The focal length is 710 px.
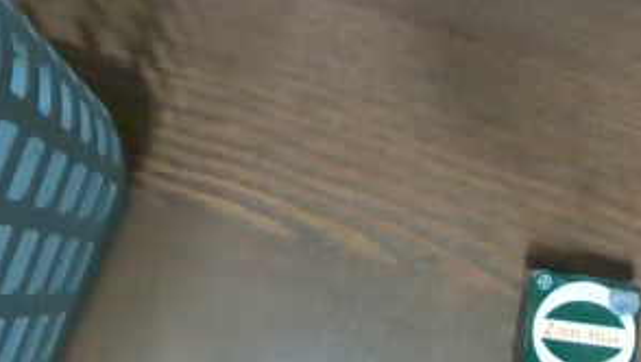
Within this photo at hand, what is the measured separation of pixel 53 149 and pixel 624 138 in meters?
0.303

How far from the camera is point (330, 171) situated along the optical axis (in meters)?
0.422

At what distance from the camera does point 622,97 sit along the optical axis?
1.342 feet

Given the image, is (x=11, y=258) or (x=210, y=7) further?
(x=210, y=7)

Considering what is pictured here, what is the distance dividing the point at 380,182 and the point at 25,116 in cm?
20.1

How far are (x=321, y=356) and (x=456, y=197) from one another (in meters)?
0.120

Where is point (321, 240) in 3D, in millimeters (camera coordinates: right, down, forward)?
(2, 35, 415)

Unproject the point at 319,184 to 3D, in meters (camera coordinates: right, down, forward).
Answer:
(0.001, 0.002, 0.422)

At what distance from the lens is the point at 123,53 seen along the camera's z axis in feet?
1.484

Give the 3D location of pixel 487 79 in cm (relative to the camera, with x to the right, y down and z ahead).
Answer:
(10.1, -6.1, 42.2)

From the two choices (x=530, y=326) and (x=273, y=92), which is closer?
(x=530, y=326)

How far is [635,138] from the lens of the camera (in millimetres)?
403

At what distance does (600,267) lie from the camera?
39.1 centimetres

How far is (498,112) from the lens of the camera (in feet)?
1.368

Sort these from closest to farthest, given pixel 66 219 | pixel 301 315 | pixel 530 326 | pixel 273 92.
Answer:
pixel 66 219
pixel 530 326
pixel 301 315
pixel 273 92

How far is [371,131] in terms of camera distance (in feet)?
1.391

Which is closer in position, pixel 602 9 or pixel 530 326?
pixel 530 326

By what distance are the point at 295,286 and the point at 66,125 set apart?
15.7 cm

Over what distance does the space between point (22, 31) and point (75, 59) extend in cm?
18.4

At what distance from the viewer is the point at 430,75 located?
42.7 cm

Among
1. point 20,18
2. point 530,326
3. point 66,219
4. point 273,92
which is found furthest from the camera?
point 273,92

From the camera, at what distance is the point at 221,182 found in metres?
0.429

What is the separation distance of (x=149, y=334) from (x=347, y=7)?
0.733 ft
